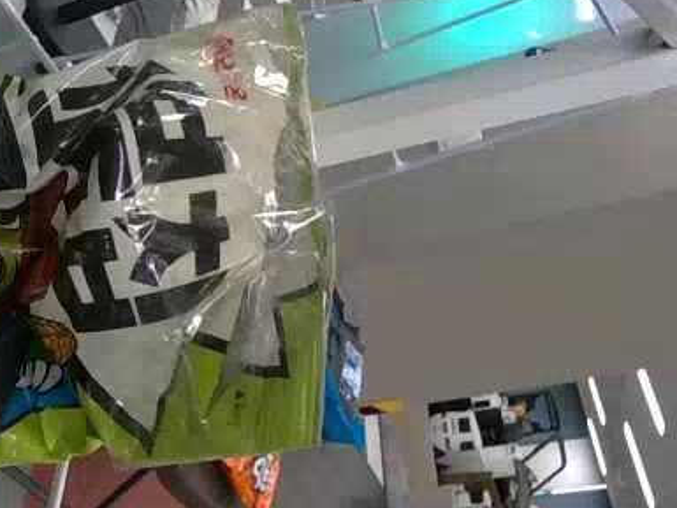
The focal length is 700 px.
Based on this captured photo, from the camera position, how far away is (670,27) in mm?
219

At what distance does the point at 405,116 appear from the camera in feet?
0.773

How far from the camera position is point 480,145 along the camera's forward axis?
5.780 ft

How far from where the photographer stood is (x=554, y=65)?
0.760 ft

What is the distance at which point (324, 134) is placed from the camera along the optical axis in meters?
0.244

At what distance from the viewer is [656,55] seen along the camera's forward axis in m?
0.225

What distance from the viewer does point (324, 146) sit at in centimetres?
24.6

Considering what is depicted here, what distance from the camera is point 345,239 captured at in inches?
71.25

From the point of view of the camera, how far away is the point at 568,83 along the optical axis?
0.229 metres
